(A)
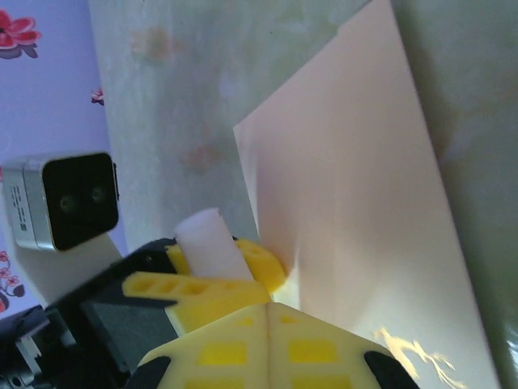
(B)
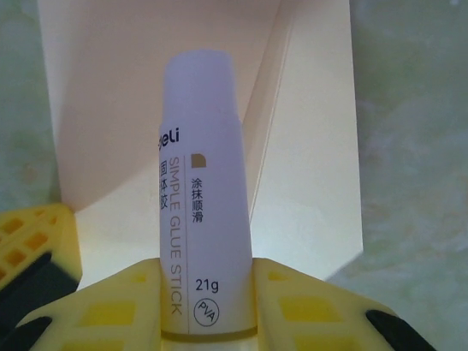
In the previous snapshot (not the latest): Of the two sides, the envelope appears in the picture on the right.
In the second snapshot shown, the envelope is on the left.
